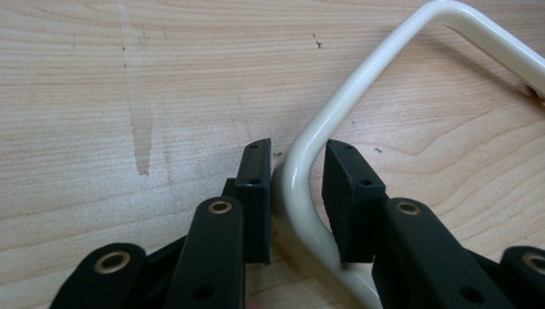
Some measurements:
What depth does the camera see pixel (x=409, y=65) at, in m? Around 0.157 metres
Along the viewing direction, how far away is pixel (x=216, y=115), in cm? Around 12.5 centimetres
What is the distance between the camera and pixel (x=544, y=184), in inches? Around 5.4 inches
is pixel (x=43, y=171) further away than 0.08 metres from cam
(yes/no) Yes
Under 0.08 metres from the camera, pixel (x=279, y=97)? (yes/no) No
